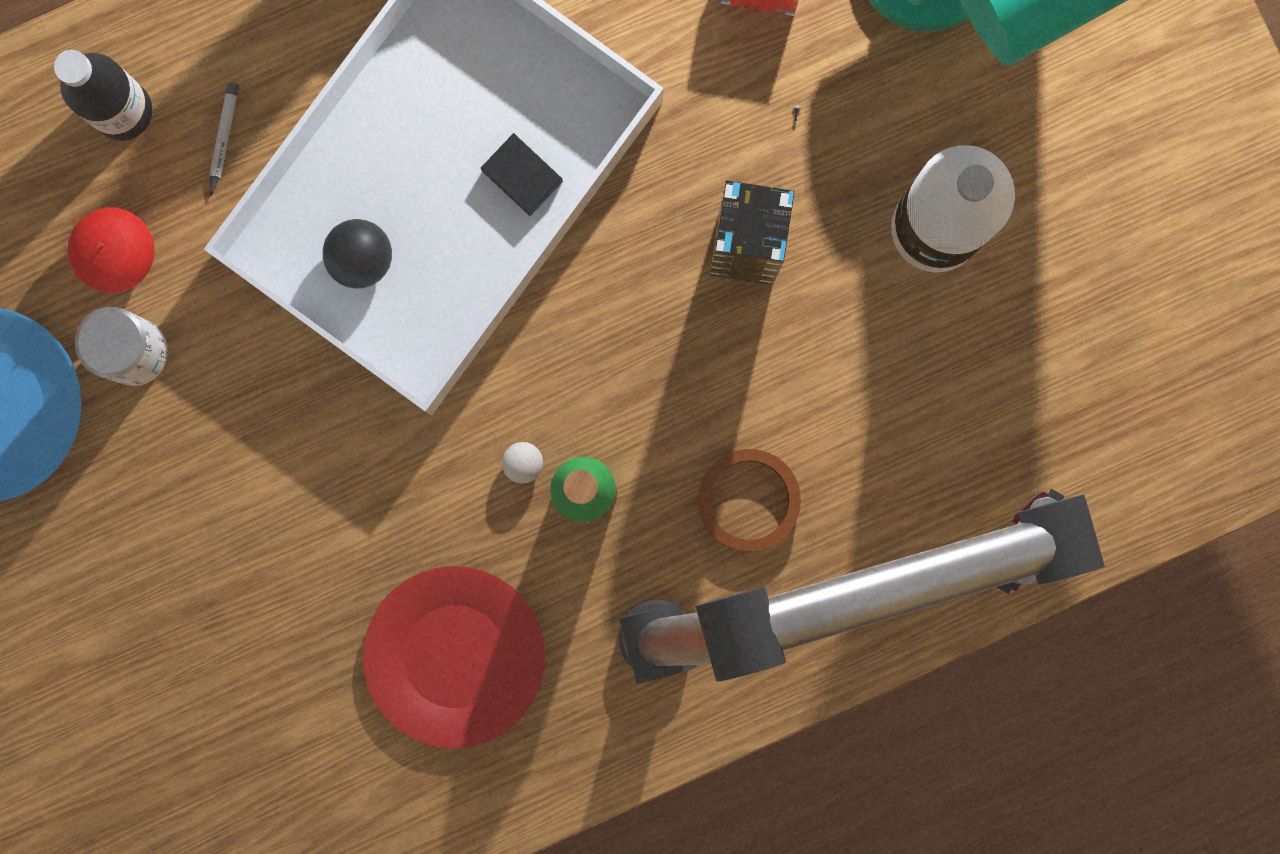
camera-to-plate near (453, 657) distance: 256 cm.
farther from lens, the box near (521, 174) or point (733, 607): The box near (521, 174).
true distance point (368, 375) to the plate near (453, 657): 29 cm.
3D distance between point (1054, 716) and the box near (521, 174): 126 cm.
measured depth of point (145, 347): 246 cm.
